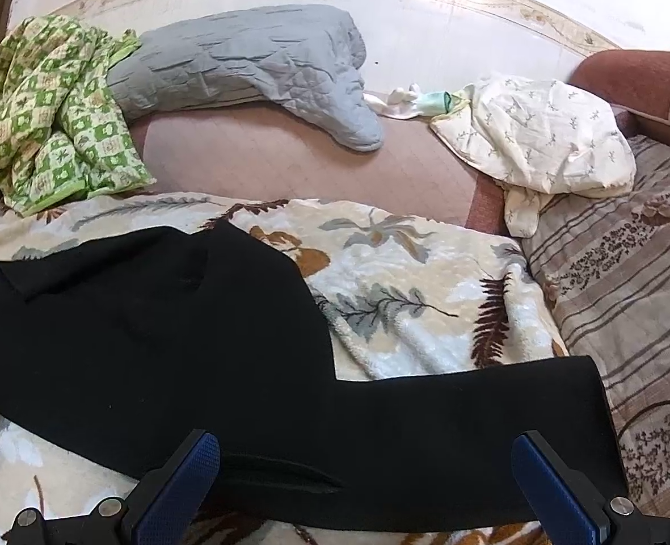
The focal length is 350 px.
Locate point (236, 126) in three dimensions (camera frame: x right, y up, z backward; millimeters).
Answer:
(-176, 262, -568)

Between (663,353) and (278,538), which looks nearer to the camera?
(278,538)

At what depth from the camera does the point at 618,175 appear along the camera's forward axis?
371 mm

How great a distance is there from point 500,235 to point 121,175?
2.188ft

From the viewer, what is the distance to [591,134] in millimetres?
417

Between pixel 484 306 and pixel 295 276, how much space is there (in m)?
0.204

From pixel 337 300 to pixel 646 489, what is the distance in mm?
323

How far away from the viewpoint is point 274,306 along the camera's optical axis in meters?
0.275

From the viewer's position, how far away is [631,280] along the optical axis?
0.286 meters

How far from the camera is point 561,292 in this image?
37.4 centimetres

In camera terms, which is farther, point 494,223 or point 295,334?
point 494,223

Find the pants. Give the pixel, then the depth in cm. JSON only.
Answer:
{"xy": [220, 360], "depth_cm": 22.5}

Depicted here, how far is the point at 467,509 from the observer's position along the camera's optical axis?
0.469 ft

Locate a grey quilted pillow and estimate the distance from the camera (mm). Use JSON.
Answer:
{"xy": [254, 65], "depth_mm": 487}

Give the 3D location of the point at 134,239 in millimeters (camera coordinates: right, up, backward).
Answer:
(-209, 42, -324)

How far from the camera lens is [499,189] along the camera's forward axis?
1.858 ft

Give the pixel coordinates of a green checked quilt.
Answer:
(44, 122)

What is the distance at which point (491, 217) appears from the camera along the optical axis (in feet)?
1.895

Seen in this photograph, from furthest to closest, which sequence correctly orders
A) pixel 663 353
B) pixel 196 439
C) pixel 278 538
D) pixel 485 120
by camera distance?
1. pixel 485 120
2. pixel 663 353
3. pixel 278 538
4. pixel 196 439

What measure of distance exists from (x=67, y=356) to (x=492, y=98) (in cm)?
70.4

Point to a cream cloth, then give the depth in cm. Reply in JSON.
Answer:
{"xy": [538, 133], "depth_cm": 47.4}
